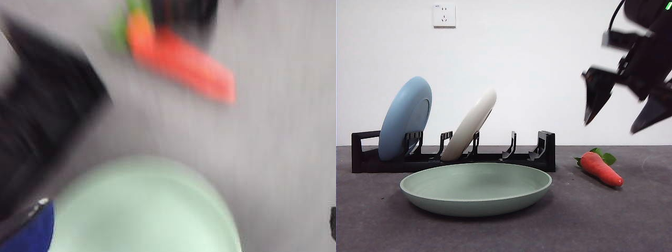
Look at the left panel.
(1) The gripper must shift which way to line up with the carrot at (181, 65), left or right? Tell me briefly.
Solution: Easy: left.
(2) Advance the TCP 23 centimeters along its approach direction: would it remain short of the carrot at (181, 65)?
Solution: yes
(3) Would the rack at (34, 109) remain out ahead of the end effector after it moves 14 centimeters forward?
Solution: yes
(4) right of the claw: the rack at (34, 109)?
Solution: no
